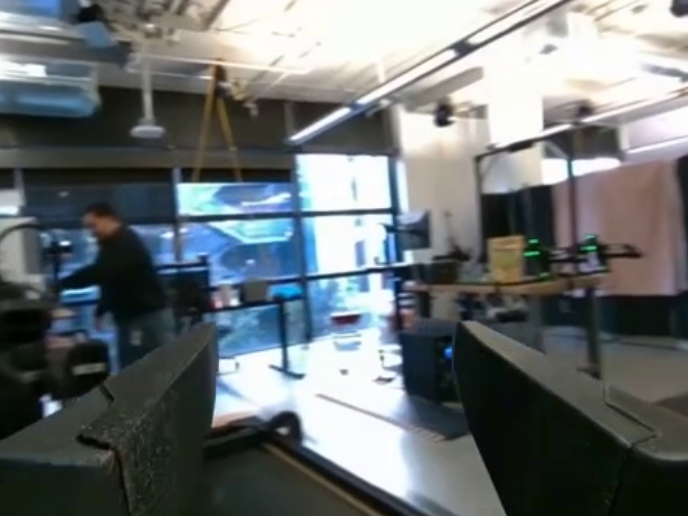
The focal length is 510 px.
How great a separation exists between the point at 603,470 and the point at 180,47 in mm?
4332

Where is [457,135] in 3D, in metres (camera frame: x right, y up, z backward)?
(1.128, 1.227, -5.234)

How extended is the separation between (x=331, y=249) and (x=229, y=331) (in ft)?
4.571

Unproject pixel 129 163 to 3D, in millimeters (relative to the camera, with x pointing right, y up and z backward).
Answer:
(-1928, 845, -4409)

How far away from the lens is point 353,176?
17.241ft

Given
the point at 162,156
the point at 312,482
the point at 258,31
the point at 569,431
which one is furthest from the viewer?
the point at 162,156

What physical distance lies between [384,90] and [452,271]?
1.812 meters

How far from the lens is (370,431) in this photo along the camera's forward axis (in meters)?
2.638

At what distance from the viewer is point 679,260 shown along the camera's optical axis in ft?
12.713

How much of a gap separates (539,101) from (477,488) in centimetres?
384.2

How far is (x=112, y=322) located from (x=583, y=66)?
12.980ft

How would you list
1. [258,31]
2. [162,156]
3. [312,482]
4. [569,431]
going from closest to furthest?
[569,431], [312,482], [258,31], [162,156]

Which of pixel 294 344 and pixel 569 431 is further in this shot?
pixel 294 344

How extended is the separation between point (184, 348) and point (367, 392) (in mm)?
3322

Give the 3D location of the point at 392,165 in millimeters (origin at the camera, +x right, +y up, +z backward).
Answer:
(483, 952, -5309)

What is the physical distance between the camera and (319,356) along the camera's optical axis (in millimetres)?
4125

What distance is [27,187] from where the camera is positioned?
3989mm

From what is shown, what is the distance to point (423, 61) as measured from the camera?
3.882 metres

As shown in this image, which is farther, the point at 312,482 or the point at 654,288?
the point at 654,288

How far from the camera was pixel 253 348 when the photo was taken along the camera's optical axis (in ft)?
14.310

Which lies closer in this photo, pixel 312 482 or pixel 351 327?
pixel 312 482

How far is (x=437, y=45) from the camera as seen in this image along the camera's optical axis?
13.903 feet

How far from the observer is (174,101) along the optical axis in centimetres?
465.5
